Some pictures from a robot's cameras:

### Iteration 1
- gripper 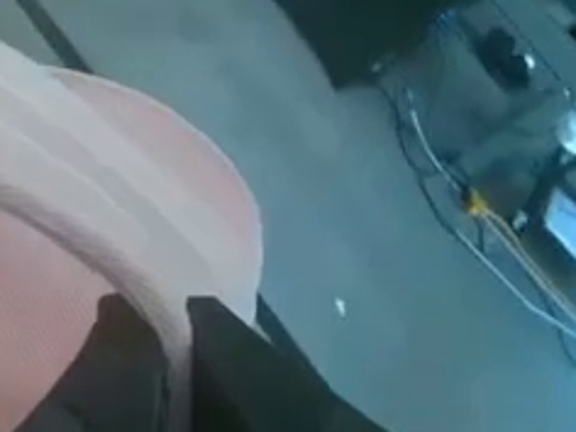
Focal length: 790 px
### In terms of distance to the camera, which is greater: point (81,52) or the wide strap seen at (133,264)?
My answer is point (81,52).


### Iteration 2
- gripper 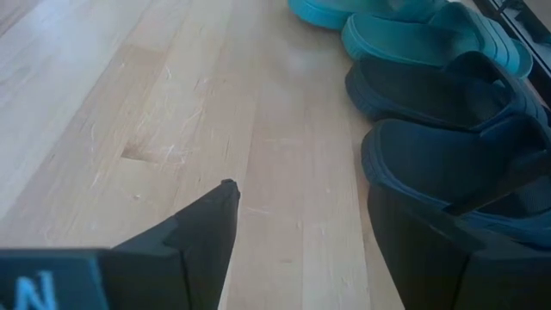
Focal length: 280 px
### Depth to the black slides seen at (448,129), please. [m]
That's 0.27 m.

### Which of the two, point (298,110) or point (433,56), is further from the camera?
Point (433,56), it's more distant.

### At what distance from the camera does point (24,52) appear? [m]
0.25 m.


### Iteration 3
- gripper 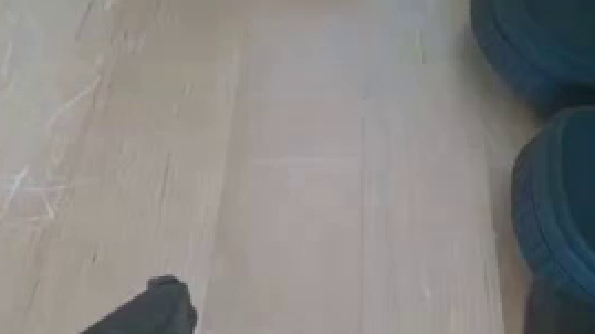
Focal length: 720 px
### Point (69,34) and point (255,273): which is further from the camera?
Point (69,34), I'd say.

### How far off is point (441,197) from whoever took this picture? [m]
Its depth is about 0.25 m.

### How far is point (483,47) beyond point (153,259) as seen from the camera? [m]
My estimate is 0.07 m.

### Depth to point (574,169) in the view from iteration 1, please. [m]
Looks like 3.43 m.

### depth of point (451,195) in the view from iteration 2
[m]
The depth is 0.22 m.

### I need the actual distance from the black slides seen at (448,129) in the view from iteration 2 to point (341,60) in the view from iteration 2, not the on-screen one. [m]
0.14 m

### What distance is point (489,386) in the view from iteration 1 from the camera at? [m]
Maybe 2.65 m.

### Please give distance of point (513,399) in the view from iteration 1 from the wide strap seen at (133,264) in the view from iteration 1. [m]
Estimated: 2.76 m.

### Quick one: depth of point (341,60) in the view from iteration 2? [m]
Roughly 0.34 m from the viewpoint.

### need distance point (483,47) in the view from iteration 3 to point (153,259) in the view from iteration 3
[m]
Straight line: 0.15 m.

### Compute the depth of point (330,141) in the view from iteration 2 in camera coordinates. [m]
0.26 m from the camera.

